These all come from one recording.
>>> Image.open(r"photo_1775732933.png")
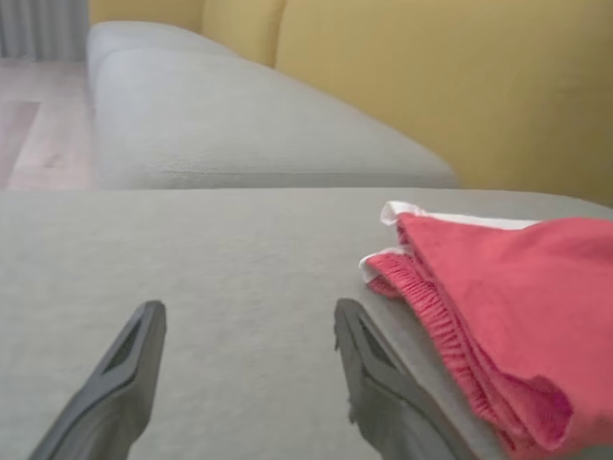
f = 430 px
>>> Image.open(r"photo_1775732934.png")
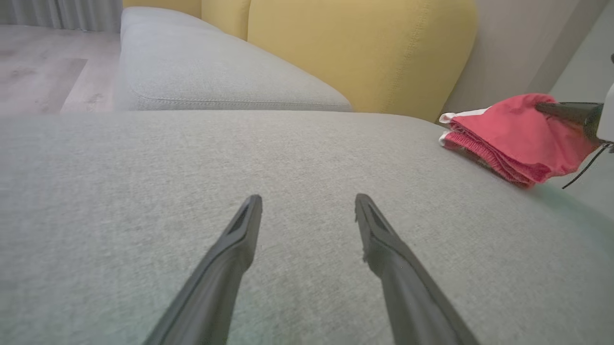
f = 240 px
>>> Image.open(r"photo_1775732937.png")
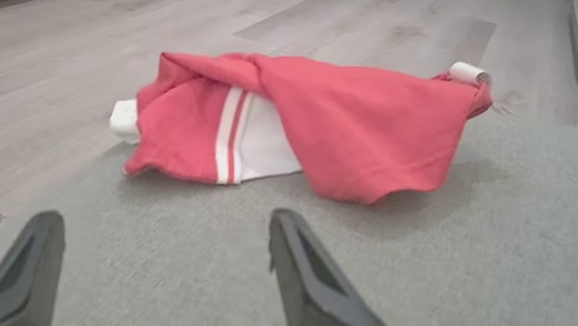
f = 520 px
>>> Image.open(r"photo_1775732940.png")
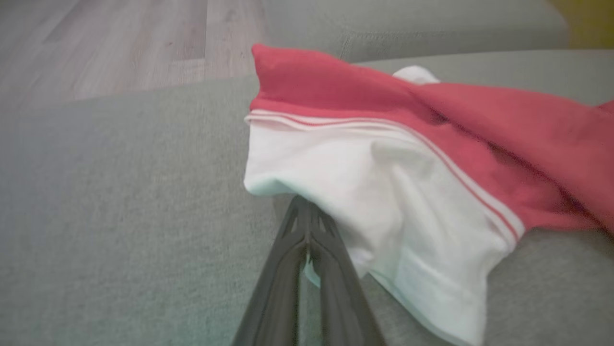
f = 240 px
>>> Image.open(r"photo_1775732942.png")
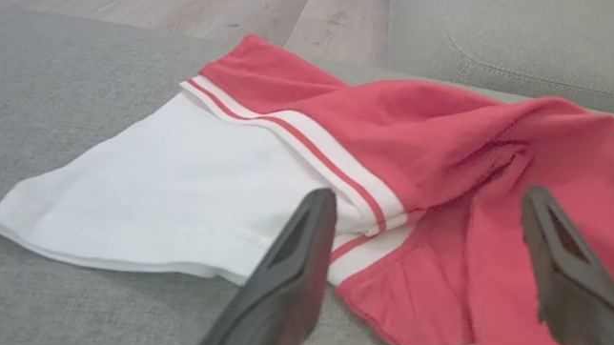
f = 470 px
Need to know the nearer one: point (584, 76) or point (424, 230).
Point (424, 230)
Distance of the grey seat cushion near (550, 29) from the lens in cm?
57.2 centimeters
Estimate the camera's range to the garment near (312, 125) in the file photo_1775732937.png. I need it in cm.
30.6 centimeters
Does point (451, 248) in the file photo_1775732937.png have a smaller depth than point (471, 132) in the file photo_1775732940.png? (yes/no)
No
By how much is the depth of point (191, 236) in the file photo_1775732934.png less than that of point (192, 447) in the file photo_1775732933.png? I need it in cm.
2.3 centimeters
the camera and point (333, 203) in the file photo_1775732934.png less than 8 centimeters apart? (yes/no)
No
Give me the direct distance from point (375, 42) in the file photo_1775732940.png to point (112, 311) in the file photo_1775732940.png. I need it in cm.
45.7 centimeters
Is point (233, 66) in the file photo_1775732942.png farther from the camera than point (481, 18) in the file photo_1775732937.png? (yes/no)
No
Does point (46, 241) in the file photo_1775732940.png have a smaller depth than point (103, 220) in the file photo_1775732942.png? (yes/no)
Yes
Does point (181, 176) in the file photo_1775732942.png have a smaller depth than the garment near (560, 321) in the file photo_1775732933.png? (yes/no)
No
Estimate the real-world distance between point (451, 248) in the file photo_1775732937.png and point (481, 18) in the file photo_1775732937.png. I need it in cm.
231.4 centimeters
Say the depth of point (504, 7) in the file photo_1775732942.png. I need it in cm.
63.1 centimeters
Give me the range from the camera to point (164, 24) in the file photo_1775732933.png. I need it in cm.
243.0 centimeters
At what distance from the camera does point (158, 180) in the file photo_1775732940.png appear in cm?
15.6 centimeters
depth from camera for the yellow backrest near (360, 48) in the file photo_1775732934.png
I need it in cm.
68.3 centimeters
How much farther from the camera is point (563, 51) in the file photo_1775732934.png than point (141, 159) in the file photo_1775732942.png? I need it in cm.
33.5 centimeters
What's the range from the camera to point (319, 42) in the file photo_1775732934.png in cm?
82.5 centimeters
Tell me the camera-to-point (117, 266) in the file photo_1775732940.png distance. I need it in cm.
12.4 centimeters
